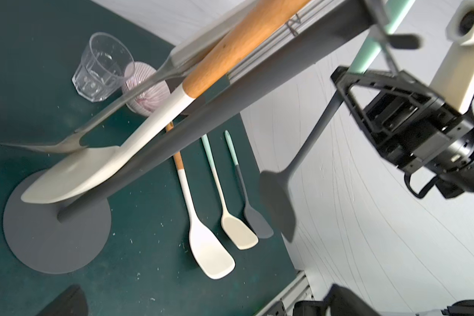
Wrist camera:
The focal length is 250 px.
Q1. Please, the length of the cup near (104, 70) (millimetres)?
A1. 114

